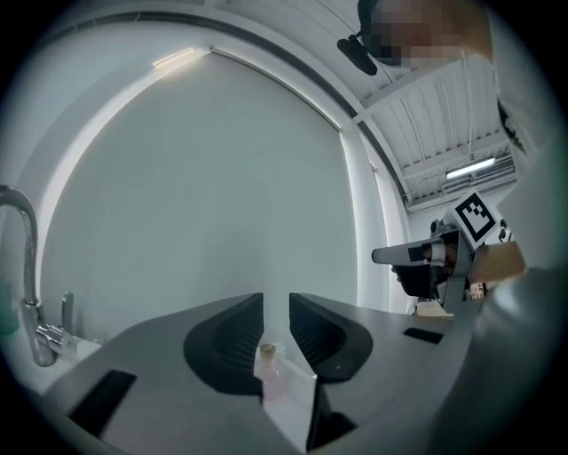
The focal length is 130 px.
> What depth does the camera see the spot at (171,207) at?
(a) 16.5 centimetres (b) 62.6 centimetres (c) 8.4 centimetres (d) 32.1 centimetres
d
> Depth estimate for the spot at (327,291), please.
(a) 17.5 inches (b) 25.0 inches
b
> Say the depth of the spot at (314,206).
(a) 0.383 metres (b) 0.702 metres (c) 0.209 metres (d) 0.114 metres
b
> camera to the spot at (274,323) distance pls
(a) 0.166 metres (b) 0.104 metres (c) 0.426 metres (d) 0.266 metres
c
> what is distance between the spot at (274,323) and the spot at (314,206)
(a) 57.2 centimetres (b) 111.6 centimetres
a
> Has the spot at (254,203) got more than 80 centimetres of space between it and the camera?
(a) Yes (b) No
b
